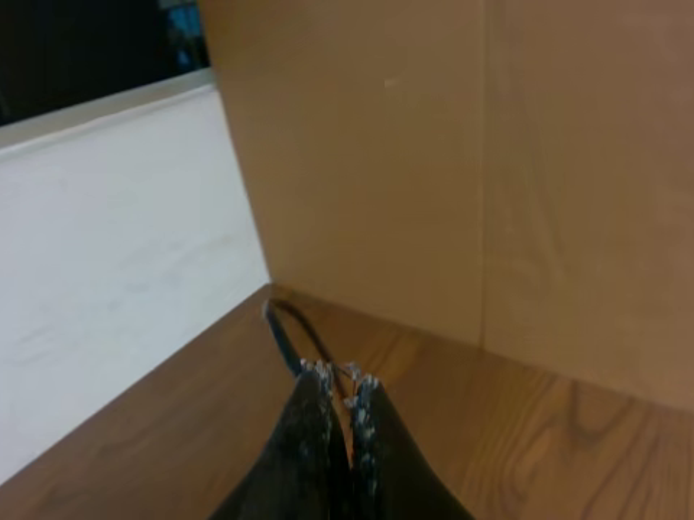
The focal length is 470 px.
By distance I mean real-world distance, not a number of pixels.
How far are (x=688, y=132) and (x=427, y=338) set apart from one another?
411 millimetres

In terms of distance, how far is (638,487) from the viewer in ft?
1.545

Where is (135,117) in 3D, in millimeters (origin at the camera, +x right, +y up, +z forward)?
(-284, 191, 617)

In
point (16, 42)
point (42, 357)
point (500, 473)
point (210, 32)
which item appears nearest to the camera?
point (500, 473)

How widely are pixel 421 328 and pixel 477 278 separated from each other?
0.143 m

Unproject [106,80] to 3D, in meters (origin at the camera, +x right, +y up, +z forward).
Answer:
(-0.703, 0.525, 1.336)

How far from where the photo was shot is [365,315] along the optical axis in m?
0.771

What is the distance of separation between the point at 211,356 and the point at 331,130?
15.40 inches

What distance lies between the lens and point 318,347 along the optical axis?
0.710 meters

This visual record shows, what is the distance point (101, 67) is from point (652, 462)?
152.6 cm

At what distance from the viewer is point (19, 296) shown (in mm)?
540

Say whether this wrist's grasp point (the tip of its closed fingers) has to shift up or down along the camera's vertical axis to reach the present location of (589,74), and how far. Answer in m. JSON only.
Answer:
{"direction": "up", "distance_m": 0.204}

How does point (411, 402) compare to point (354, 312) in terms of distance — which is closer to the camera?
point (411, 402)

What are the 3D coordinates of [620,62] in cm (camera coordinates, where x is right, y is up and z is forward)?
(24.0, 17.3, 41.3)

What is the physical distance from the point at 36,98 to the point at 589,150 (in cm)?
154.5

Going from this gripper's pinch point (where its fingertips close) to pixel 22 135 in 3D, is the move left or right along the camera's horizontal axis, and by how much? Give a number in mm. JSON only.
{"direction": "left", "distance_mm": 376}

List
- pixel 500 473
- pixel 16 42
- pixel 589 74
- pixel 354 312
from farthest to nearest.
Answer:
pixel 16 42 → pixel 354 312 → pixel 500 473 → pixel 589 74

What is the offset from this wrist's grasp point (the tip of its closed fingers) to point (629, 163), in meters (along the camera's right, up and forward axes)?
(0.271, 0.125, 0.353)

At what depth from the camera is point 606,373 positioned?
0.573m

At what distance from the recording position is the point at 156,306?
0.698 metres

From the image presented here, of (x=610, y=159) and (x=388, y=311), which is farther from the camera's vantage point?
(x=388, y=311)

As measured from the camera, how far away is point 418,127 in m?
0.555

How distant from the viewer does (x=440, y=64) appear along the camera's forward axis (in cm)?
50.4

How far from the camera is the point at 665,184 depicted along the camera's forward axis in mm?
440

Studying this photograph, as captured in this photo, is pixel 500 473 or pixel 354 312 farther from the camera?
pixel 354 312

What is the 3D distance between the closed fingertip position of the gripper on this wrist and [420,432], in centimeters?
50.3

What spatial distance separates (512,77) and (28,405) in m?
0.678
